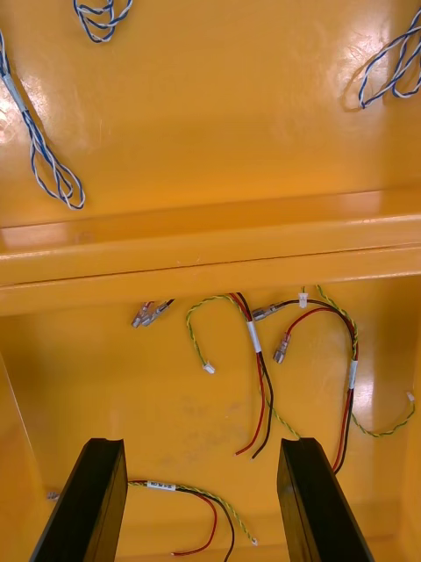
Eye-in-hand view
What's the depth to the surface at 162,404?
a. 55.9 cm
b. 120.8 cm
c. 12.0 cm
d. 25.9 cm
d.
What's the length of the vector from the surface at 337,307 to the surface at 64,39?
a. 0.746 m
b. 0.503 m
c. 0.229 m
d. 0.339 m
c.
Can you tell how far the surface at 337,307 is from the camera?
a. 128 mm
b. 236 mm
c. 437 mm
b.
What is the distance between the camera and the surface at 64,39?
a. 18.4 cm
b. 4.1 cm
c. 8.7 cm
a.
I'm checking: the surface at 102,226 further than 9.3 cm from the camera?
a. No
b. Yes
b.
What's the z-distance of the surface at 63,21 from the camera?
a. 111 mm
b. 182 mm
b.
